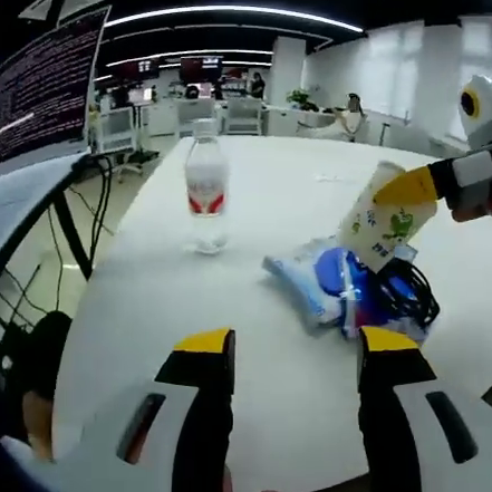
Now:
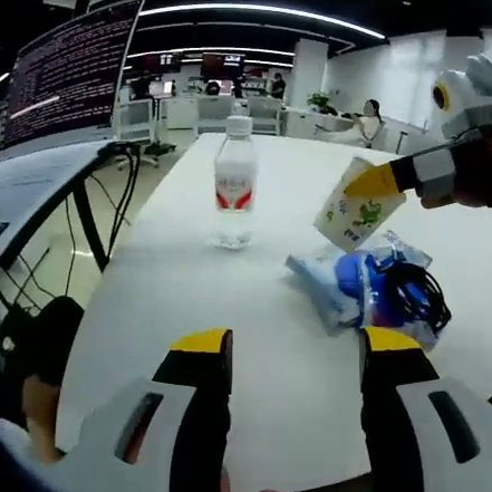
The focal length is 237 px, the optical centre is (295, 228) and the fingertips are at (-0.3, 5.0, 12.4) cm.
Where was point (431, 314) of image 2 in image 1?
[419, 309]
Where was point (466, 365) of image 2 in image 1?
[464, 360]
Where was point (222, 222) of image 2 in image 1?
[196, 227]
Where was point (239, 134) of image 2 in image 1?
[204, 137]
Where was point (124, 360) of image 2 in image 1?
[112, 369]
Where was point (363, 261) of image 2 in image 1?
[344, 258]
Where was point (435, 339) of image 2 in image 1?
[424, 335]
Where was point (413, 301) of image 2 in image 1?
[397, 297]
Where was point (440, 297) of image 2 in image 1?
[427, 290]
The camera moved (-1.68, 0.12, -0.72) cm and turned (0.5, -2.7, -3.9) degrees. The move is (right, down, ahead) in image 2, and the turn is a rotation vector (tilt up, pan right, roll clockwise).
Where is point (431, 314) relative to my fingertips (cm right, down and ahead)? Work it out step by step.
In image 1: (419, 309)
Lens distortion: too large to triangulate
Estimated depth ≈ 24.9 cm
Right of the camera ≈ 17.0 cm
Down from the camera ≈ 10.7 cm
From the fingertips = (right, down, depth) - fingertips = (17.0, 10.7, 24.9) - (-0.3, 5.0, 12.4) = (17.3, 5.7, 12.5) cm
Between the fingers? no
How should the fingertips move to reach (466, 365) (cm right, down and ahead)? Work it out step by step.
In image 1: (464, 360)
Lens distortion: too large to triangulate
Estimated depth ≈ 19.5 cm
Right of the camera ≈ 20.8 cm
Down from the camera ≈ 16.6 cm
From the fingertips = (right, down, depth) - fingertips = (20.8, 16.6, 19.5) - (-0.3, 5.0, 12.4) = (21.1, 11.6, 7.1) cm
Between the fingers? no
